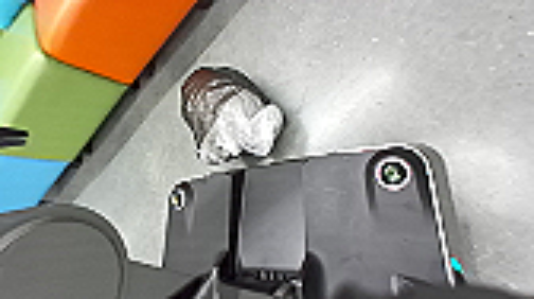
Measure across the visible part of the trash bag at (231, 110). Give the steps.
Real span ≈ 26.8 cm
Opposite edges: (186, 120), (271, 103)
Span in the image = √((271 − 186)² + (120 − 103)²) = 87 px
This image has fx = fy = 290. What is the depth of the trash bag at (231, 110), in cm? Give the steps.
Distance = focal length × real span ÷ span in the image = 290 × 26.8 ÷ 87 = 89.3 cm
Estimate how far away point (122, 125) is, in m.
1.512
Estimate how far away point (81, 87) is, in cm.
123.1
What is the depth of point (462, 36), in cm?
71.3
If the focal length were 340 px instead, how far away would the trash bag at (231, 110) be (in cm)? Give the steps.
Distance = focal length × real span ÷ span in the image = 340 × 26.8 ÷ 87 = 104.7 cm
